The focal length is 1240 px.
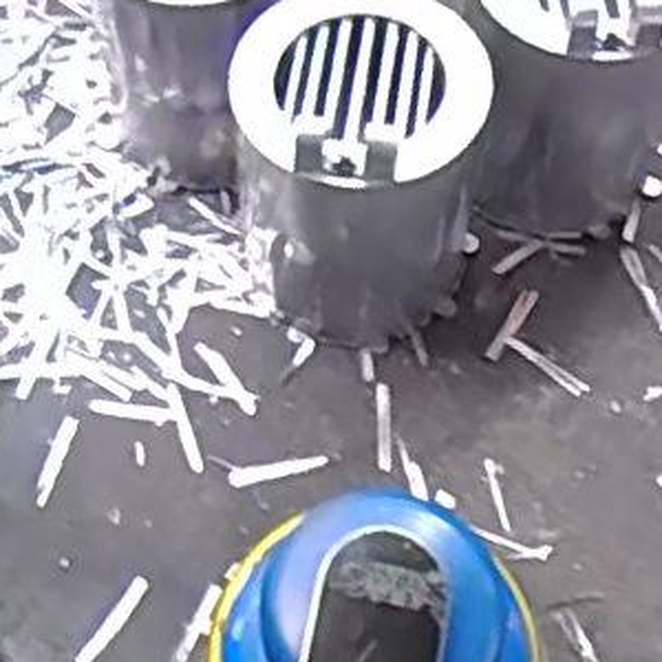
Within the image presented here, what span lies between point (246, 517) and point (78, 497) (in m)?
0.064

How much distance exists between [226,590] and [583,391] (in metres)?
0.160

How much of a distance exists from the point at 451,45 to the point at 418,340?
12.4cm

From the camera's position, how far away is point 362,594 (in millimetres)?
349

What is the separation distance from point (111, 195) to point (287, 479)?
15.4cm

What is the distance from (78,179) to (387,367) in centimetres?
16.2

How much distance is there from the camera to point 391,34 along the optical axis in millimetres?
438

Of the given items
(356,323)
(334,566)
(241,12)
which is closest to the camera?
(334,566)

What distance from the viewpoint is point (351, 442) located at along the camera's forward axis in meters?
0.479

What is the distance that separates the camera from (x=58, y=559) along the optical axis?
1.485 feet

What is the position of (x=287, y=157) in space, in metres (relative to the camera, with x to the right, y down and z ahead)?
(-0.014, -0.057, 0.404)

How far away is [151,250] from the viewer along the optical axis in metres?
0.521

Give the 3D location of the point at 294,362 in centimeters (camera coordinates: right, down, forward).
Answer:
(-1.5, 1.3, 49.5)

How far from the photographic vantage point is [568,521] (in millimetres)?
460

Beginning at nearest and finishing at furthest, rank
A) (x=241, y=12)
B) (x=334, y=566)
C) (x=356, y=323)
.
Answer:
(x=334, y=566)
(x=241, y=12)
(x=356, y=323)

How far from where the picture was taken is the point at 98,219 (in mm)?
527

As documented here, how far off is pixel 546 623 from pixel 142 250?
222 millimetres

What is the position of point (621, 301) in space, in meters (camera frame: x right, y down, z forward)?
(0.118, -0.012, 0.508)

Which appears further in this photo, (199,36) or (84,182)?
(84,182)

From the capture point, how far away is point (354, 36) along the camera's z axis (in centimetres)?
44.0

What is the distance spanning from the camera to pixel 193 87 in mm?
477

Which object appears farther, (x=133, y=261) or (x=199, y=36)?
(x=133, y=261)

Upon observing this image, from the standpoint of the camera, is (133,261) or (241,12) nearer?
(241,12)
